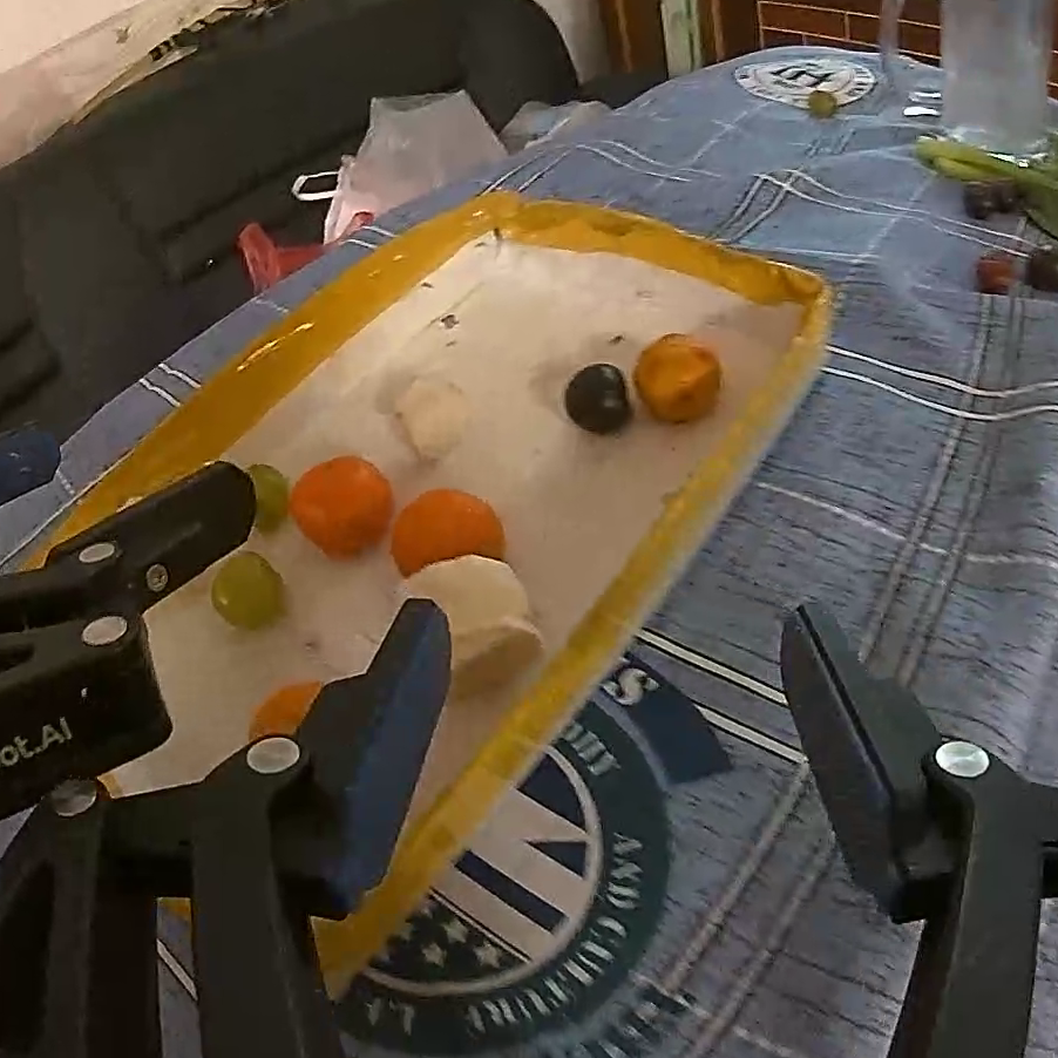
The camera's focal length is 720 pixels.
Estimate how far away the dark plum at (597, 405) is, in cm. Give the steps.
Real size ≈ 2.6 cm
Edges: (589, 365), (603, 434)
Size in pixels = sqrt((603 - 589)^2 + (434 - 365)^2) = 70 px
Distance from the camera = focal length * real size / size in pixels = 720 * 2.6 / 70 = 26.7 cm
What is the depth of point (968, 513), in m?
0.220
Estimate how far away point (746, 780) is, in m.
0.169
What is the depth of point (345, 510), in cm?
23.2
